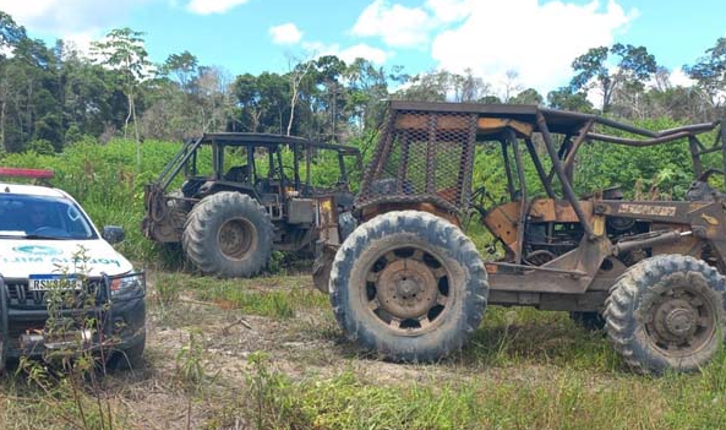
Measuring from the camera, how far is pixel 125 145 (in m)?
25.5

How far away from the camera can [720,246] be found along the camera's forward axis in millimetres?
6243

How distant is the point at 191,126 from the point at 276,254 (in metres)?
32.3

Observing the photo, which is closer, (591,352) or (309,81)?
(591,352)

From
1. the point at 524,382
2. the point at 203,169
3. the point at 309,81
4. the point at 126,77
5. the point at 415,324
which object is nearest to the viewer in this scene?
the point at 524,382

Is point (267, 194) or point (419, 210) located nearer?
point (419, 210)

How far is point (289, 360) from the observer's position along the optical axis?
5734 mm

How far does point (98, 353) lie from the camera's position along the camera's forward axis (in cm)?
483

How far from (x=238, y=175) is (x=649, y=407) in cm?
890

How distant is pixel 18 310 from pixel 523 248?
4.45 meters

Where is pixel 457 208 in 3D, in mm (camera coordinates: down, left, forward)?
(-57, -844, 6176)

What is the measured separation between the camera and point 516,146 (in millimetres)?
6435

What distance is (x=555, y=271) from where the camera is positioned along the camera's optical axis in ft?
20.0

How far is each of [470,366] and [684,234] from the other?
7.60ft

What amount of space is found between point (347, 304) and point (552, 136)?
268 centimetres

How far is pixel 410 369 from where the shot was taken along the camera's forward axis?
5.60 m

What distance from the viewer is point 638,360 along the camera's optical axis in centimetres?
569

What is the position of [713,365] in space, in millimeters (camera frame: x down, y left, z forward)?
(1146, -2655, 5389)

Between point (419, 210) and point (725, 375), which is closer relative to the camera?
point (725, 375)

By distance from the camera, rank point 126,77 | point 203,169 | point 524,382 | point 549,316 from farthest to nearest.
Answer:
point 126,77, point 203,169, point 549,316, point 524,382

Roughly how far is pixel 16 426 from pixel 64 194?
3.19m

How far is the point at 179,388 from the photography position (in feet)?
15.7

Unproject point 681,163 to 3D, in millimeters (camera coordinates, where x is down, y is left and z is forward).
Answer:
(-1191, -7291, 16140)
